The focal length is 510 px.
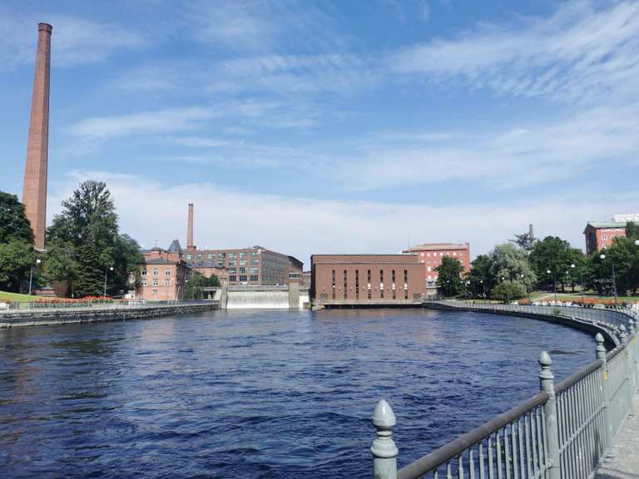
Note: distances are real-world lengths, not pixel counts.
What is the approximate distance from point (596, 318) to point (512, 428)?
46.5 meters

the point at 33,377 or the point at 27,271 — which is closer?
the point at 33,377

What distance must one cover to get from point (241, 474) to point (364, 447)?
137 inches

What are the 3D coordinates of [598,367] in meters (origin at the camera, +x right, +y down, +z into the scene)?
(4.51, 2.06, 8.16)

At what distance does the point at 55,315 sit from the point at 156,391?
131 feet

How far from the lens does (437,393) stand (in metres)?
19.2

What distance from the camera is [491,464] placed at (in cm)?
432

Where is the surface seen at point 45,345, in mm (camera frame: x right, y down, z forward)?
(-18609, 7201, 34281)

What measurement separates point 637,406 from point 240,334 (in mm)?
38118

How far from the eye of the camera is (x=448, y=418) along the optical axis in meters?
15.6

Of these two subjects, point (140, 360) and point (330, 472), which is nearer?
point (330, 472)

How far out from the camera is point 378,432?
3.30 m

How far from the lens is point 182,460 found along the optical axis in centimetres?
1241

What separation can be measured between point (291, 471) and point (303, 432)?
2.85m

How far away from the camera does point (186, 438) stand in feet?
46.1

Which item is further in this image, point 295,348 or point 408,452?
point 295,348

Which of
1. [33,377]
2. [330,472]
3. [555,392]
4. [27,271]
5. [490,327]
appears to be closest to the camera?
[555,392]

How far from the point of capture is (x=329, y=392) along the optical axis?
1973cm

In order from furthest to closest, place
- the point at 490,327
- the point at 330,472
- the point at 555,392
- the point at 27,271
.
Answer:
the point at 27,271 > the point at 490,327 > the point at 330,472 > the point at 555,392

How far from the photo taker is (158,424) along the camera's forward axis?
50.4 feet

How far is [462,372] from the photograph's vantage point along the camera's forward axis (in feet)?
78.7

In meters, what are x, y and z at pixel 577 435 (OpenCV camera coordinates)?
(3.53, 2.68, 6.91)

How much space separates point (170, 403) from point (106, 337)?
2732cm
